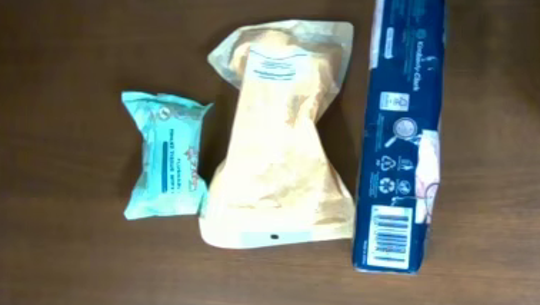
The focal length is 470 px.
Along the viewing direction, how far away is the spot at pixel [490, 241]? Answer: approx. 38.2 cm
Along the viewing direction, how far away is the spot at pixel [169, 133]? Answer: approx. 44.9 cm
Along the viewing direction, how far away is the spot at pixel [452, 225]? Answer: approx. 39.4 cm
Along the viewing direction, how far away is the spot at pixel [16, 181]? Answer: approx. 54.4 cm
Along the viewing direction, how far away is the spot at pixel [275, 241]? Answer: approx. 43.1 cm
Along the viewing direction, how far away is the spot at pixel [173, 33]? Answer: approx. 51.6 cm
